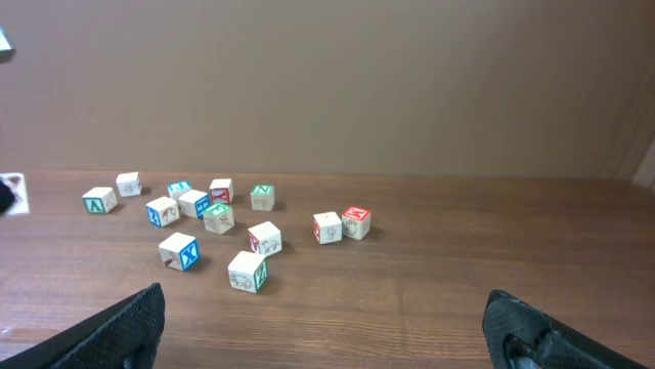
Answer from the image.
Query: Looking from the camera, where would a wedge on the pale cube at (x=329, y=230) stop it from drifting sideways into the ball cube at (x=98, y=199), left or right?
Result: left
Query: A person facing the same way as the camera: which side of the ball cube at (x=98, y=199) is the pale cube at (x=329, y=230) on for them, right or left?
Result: right
